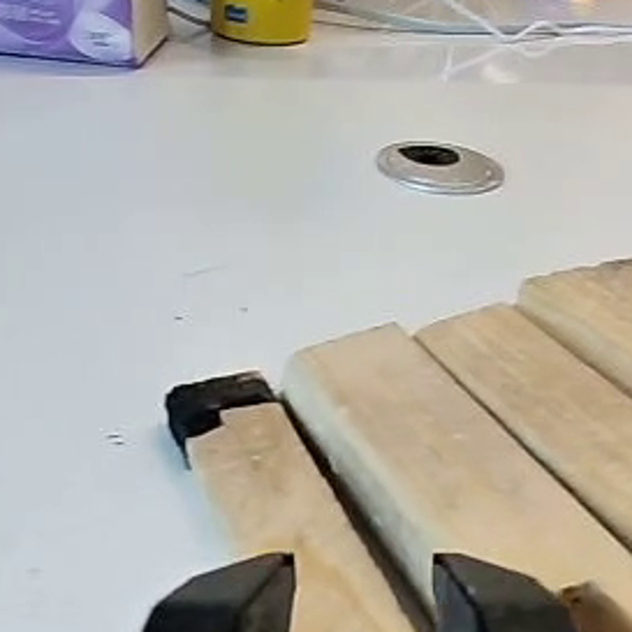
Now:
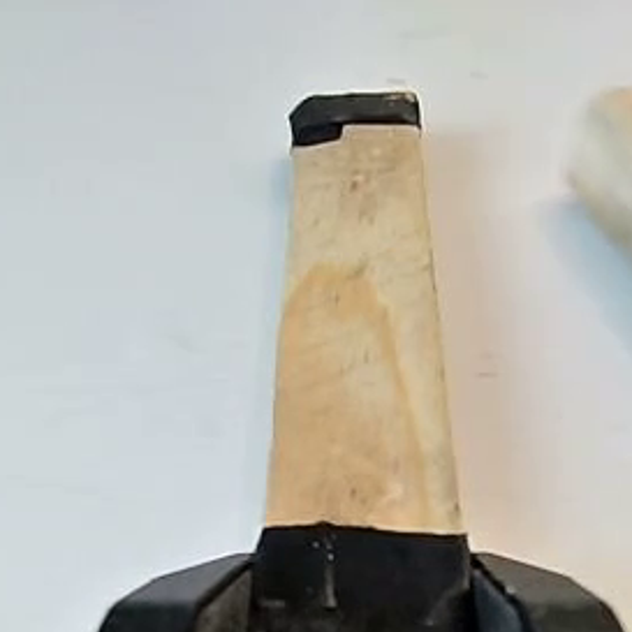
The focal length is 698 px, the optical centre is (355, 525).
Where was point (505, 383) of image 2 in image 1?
hidden
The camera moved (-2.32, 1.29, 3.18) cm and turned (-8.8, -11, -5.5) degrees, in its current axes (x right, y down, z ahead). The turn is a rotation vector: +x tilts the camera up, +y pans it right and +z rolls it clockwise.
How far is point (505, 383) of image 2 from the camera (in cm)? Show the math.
Match in image 1: hidden, so can't triangulate
Depth by eye ~ 12.0 cm
